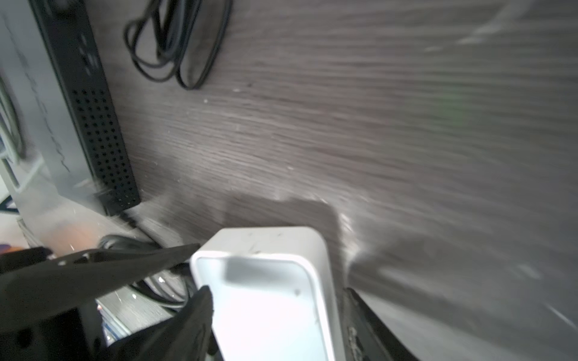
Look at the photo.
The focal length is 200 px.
the flat black box located at (93, 131) side relative to gripper (left/right) - Left
measured depth of the flat black box located at (93, 131) - 143 mm
side offset the white box located at (268, 300) - 3 mm to the left
